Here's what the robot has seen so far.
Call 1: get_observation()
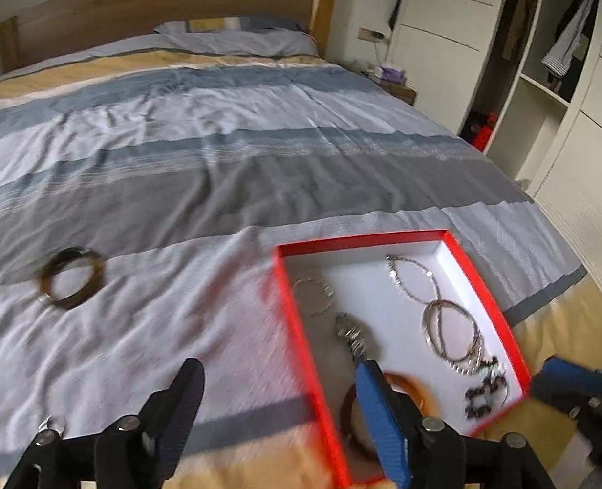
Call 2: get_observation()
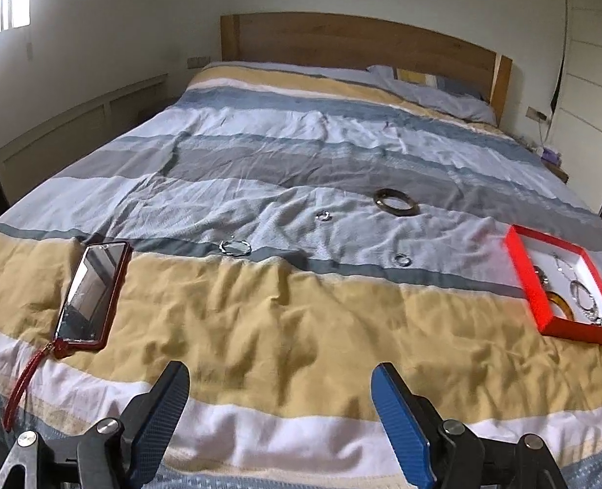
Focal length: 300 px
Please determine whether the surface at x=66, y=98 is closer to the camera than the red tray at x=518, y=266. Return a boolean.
False

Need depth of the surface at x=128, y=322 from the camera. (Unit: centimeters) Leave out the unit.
27.8

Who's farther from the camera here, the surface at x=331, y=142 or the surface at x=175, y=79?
surface at x=175, y=79

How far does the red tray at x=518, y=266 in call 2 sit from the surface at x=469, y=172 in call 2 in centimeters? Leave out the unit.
38.4

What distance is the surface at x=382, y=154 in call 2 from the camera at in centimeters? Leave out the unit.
67.7

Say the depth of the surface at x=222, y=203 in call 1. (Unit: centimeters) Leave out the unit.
34.8

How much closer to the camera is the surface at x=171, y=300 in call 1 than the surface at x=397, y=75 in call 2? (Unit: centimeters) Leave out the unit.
128.1

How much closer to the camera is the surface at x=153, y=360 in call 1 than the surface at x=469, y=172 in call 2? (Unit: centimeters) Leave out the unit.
48.0

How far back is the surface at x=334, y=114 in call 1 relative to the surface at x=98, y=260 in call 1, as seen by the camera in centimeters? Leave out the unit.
38.5

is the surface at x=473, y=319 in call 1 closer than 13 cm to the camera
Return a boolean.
False

